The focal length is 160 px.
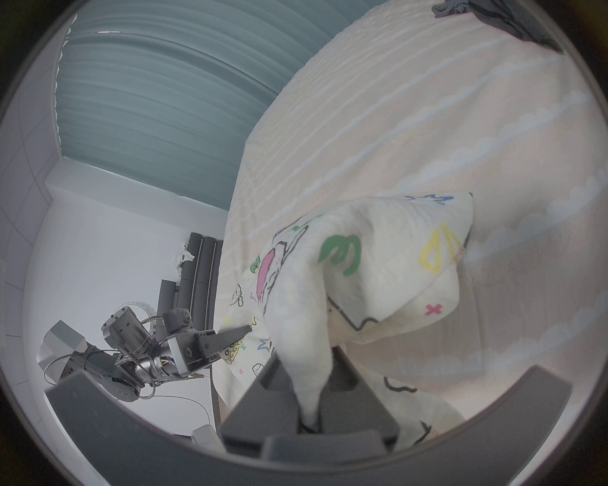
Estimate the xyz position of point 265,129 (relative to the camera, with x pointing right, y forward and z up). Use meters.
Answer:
(-0.177, 0.666, 0.533)

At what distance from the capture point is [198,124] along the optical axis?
1119mm

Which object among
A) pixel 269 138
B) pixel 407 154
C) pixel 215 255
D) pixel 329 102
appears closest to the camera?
pixel 407 154

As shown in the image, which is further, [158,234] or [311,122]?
[158,234]

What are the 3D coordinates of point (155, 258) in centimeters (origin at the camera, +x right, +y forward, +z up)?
(-176.6, 154.2, -19.1)

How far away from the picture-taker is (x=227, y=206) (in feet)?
7.29

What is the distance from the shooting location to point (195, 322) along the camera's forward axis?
1.51m

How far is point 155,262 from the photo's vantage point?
153.4 cm

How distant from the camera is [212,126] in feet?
3.85

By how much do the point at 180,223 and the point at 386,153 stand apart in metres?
2.30

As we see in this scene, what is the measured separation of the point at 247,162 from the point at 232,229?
36.4cm

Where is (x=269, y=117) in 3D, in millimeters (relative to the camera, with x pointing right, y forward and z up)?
(-173, 701, 637)

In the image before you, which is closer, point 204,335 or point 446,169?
point 446,169

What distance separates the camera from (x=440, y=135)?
11.1cm

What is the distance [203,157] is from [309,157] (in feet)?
5.75

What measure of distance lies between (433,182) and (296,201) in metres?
0.21

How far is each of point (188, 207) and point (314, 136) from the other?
2228 mm

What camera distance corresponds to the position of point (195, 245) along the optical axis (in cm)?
182.2

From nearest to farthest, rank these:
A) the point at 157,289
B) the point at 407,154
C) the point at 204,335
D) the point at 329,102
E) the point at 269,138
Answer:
the point at 407,154 < the point at 204,335 < the point at 329,102 < the point at 269,138 < the point at 157,289

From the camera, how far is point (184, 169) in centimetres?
150.6

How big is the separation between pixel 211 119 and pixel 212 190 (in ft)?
3.15

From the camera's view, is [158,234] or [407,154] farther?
[158,234]

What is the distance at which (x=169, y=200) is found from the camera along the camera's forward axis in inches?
67.31
